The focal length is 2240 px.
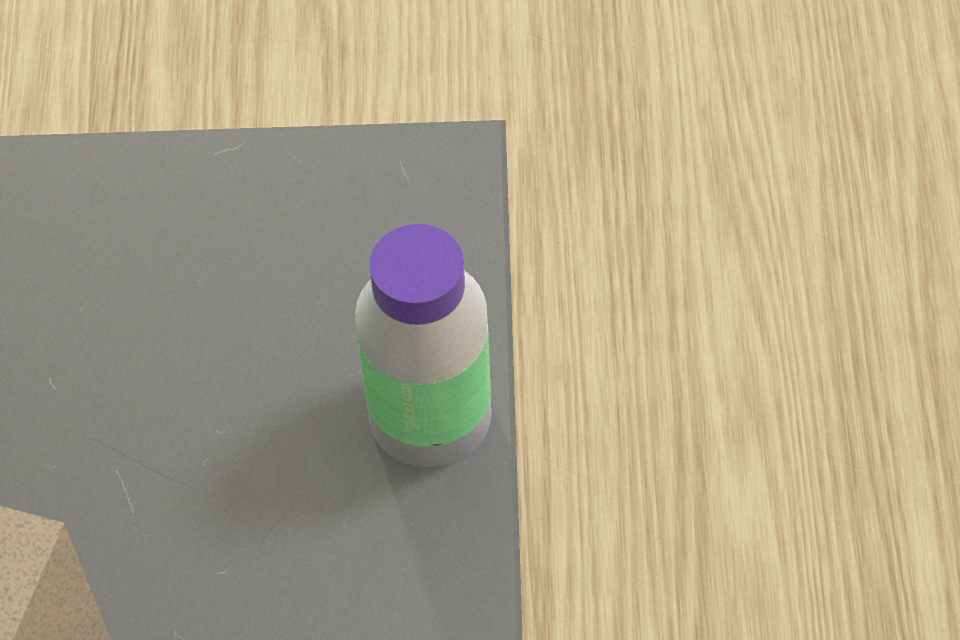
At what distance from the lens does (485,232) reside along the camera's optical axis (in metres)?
0.829

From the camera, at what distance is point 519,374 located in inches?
65.56

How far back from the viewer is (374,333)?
721 millimetres

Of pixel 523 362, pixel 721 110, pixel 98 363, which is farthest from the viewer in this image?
pixel 721 110

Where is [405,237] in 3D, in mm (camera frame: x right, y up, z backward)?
(-24, 26, -713)

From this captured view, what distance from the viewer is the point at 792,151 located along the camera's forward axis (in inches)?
69.60

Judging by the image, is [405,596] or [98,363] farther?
[98,363]

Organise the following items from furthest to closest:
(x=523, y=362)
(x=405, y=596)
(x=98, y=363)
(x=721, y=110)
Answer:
(x=721, y=110)
(x=523, y=362)
(x=98, y=363)
(x=405, y=596)

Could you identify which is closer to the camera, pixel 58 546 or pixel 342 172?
pixel 58 546

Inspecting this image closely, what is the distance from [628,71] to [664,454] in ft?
1.162

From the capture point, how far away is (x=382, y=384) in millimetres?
738

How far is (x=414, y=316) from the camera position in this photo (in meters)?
0.707

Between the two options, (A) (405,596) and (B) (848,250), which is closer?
(A) (405,596)

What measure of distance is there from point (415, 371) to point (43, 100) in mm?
1158

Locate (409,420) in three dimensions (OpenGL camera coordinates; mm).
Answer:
(-24, -34, -751)

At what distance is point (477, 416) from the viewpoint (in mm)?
764

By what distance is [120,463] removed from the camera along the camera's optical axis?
0.781 meters

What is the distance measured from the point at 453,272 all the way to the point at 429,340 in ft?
0.082

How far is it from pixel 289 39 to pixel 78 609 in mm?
1331

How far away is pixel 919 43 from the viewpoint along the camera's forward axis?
5.979 feet

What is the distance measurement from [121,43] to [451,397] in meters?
1.168

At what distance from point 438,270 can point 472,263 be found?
0.382 ft

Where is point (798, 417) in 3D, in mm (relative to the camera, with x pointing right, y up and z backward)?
(233, -71, -1640)
